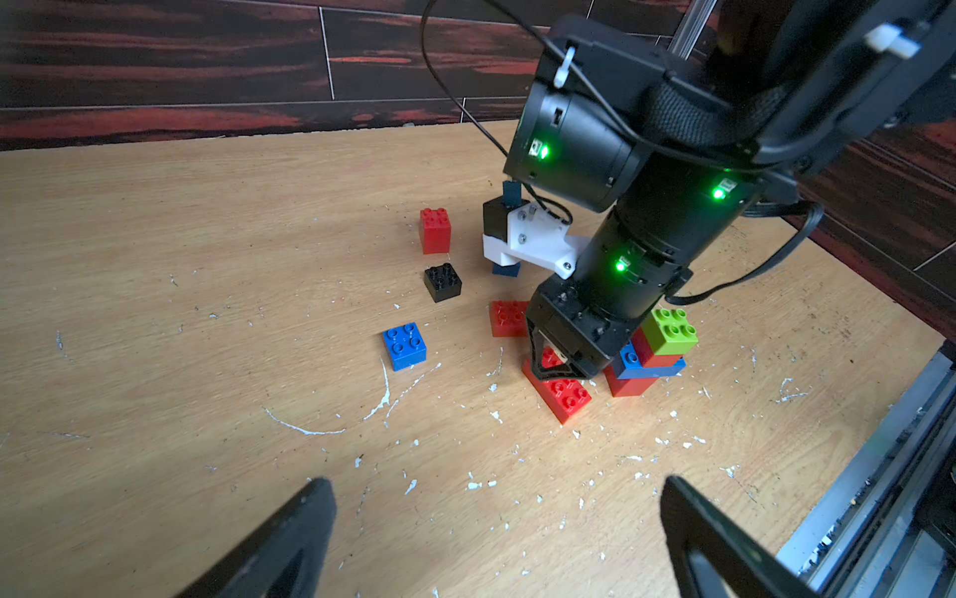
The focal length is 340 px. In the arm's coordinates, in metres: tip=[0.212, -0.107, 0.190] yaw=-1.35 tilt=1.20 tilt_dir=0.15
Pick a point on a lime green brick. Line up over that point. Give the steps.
Lime green brick: at (670, 329)
Going straight down, the gripper lands at: (438, 565)
Gap right in the picture ≈ 0.168 m
Gap up in the picture ≈ 0.140 m
Picture right, in the arm's axes = (cos(yaw), sin(yaw)) = (cos(-1.35), sin(-1.35)) = (0.219, -0.976)
Picture up, in the arm's axes = (-sin(yaw), cos(yaw)) = (0.976, 0.219)
Move = gap right × picture right + gap up × picture up = 0.168 × (0.219, -0.976) + 0.140 × (0.976, 0.219) = (0.173, -0.133) m
Target = tip + move = (0.212, -0.107) + (0.173, -0.133) = (0.385, -0.240) m
Length of the move = √(0.173² + (-0.133)²) = 0.218 m
Lined up already (within 0.02 m)? 0.218 ≥ 0.02, so no
